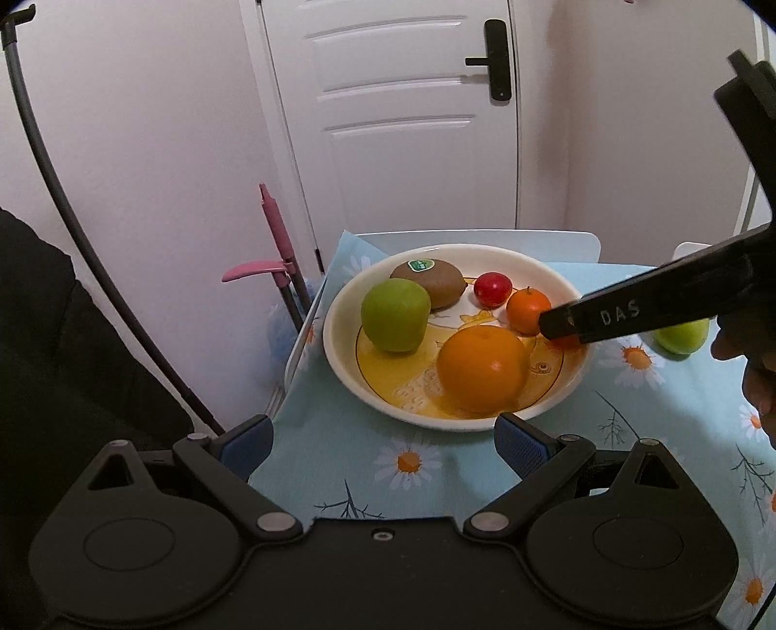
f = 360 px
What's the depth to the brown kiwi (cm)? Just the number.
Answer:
28.9
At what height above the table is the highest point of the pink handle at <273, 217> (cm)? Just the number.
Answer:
3.6
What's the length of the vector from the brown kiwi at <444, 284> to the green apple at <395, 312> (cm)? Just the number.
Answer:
6.4
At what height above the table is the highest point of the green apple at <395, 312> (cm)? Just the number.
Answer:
5.0
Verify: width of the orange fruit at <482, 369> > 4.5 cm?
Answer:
Yes.
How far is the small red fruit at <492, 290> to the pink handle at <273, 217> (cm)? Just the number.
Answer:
31.4
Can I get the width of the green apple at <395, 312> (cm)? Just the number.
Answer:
4.8
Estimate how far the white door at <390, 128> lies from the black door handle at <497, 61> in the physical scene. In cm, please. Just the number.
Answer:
41.5
